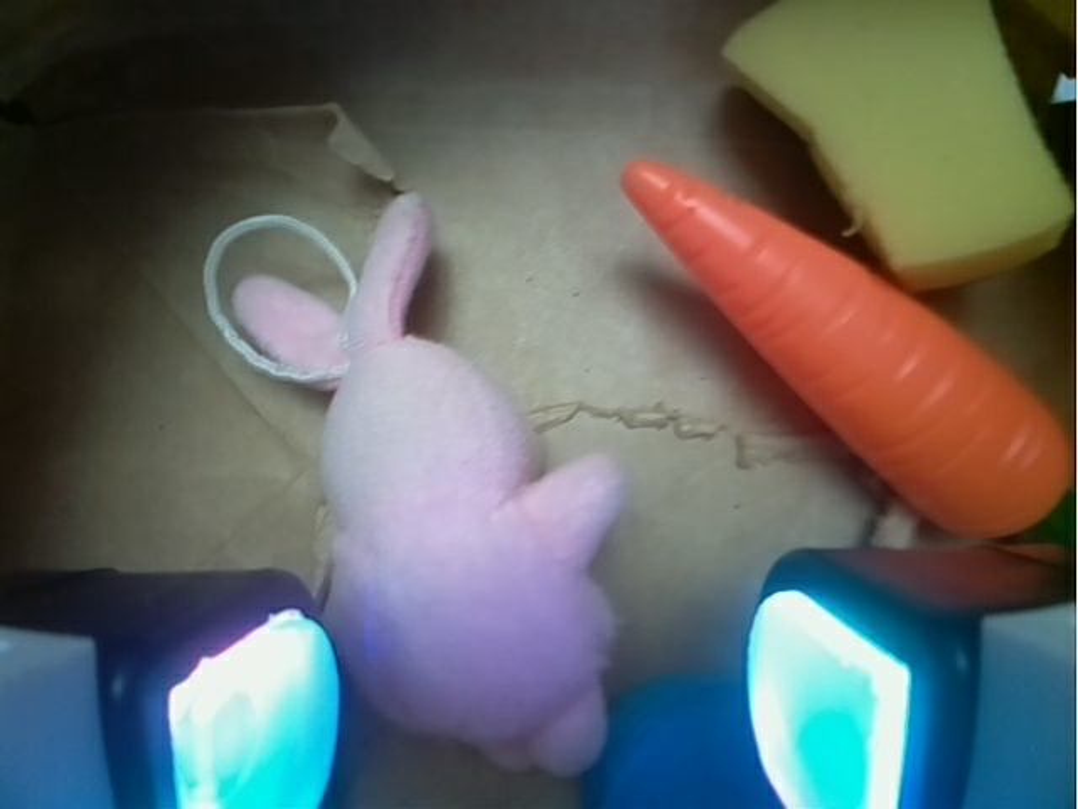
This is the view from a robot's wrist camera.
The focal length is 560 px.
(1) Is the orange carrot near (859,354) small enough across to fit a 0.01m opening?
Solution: no
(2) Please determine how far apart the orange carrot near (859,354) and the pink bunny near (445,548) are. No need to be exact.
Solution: around 0.07m
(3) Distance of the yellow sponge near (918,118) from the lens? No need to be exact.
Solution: around 0.08m
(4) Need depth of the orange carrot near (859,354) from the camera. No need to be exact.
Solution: around 0.09m
